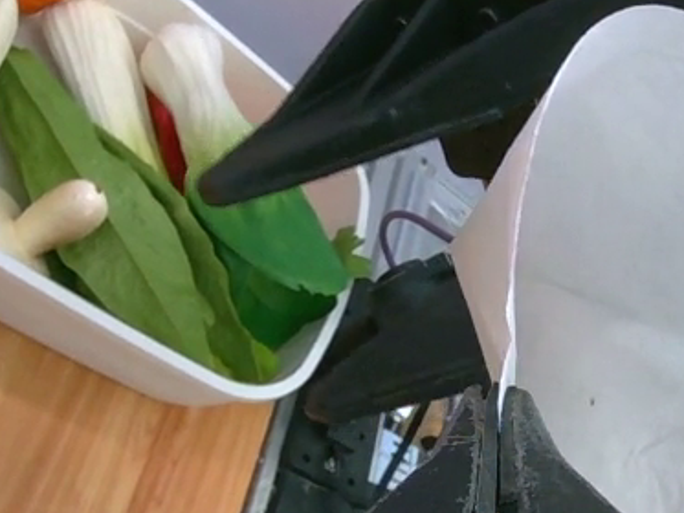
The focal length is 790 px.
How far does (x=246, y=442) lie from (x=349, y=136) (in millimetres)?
416

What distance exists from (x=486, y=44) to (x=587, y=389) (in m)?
0.078

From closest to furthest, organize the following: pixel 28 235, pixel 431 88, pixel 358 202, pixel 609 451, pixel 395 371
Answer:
pixel 609 451 < pixel 431 88 < pixel 395 371 < pixel 28 235 < pixel 358 202

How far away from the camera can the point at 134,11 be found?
24.64 inches

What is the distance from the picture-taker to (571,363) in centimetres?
15.7

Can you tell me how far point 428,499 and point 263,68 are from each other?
577 mm

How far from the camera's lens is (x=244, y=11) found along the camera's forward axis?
80.4cm

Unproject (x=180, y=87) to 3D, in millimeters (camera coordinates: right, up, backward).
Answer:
(-108, 117, -592)

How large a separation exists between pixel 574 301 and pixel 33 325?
0.390 metres

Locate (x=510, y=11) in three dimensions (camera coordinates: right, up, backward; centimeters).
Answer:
(4.1, 6.0, -19.3)

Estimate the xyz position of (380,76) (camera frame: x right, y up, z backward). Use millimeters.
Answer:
(10, 43, -196)

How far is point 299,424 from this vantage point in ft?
1.925

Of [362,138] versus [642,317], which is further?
[362,138]

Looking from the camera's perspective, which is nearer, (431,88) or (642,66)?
(642,66)

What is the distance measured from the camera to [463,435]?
0.112 m

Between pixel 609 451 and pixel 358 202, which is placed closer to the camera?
pixel 609 451

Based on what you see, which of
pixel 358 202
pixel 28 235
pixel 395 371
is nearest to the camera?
pixel 395 371

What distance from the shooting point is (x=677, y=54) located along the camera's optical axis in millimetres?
155

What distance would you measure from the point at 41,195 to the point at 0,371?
0.344 ft

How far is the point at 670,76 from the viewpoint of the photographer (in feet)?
0.512

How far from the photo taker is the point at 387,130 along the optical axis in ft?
0.590

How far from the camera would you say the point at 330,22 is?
793mm

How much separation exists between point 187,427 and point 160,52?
26.2cm
